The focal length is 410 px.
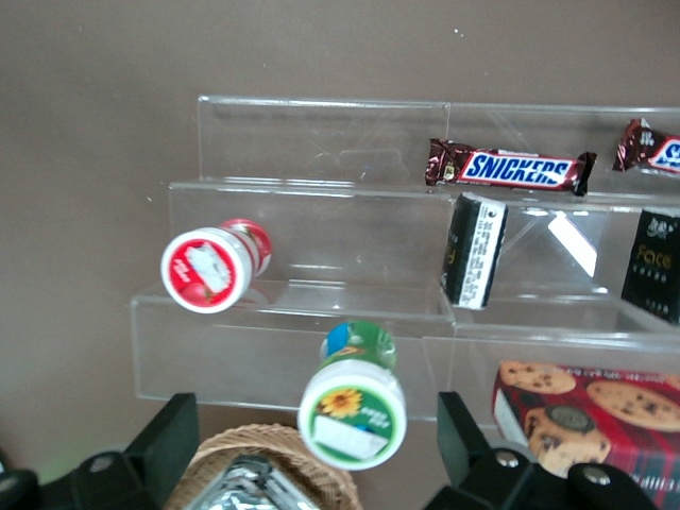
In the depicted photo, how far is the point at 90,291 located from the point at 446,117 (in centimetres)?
42.3

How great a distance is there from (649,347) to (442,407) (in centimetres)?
22.5

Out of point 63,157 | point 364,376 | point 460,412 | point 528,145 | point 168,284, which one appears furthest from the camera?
point 63,157

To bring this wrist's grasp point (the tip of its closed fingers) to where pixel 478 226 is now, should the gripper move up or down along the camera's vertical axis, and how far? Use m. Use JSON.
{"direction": "up", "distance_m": 0.072}

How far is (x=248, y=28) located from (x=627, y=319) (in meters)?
0.419

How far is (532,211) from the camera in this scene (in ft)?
1.313

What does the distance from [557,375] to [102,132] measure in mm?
464

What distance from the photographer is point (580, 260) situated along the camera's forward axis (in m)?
0.406

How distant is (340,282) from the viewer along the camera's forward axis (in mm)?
430

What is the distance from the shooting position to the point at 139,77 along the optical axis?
1.328 feet

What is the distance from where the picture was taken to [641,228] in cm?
30.5

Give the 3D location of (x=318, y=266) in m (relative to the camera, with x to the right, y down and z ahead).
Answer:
(-0.028, 0.011, 0.428)

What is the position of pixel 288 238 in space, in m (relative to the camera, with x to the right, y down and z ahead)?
(-0.058, -0.018, 0.425)

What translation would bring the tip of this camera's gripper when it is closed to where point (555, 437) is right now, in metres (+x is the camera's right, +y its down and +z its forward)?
(0.115, 0.038, 0.049)

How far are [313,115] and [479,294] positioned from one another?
0.237m

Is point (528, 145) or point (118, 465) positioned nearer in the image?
point (118, 465)

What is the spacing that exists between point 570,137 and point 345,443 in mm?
350

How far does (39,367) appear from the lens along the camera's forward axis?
477mm

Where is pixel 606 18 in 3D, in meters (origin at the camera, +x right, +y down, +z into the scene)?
(0.237, -0.215, 0.368)

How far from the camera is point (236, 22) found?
1.276 feet

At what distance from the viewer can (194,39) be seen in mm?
394

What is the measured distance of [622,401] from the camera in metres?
0.236

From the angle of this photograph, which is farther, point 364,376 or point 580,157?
point 580,157

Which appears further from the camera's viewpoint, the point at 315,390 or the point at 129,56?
the point at 129,56

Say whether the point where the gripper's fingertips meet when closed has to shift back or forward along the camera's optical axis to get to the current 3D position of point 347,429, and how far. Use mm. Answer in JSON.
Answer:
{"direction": "forward", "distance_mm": 50}

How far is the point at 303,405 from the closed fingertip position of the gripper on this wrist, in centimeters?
5.8

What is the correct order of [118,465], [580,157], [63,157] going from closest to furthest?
[118,465] < [580,157] < [63,157]
